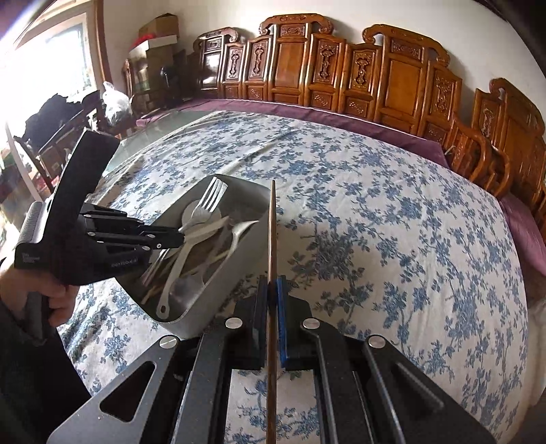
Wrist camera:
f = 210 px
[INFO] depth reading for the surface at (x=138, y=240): 16 centimeters
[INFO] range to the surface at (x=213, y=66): 128 centimeters
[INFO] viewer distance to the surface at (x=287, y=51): 98 centimeters
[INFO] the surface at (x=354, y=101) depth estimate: 97 centimeters
